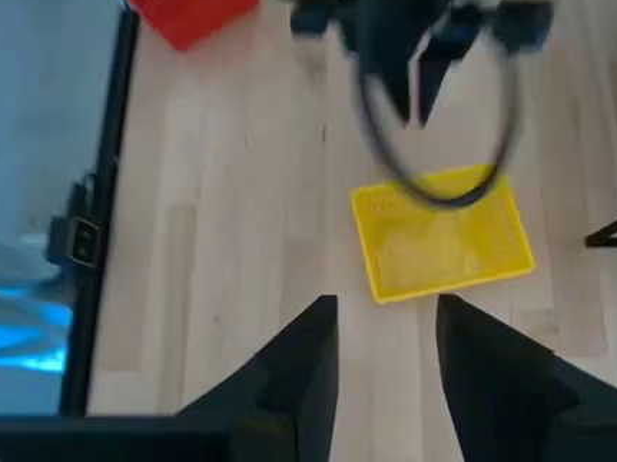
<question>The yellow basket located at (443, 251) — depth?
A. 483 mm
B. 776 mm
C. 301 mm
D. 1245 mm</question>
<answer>A</answer>
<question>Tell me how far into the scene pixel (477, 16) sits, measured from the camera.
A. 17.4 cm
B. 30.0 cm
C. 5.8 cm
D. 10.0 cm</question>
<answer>B</answer>
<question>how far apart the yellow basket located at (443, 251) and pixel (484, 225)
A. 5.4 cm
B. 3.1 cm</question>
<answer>A</answer>
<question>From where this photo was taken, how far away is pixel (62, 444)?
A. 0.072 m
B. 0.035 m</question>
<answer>B</answer>
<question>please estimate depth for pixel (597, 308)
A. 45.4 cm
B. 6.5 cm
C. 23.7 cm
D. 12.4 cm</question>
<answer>A</answer>
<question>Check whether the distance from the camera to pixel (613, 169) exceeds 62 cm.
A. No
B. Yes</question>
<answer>A</answer>
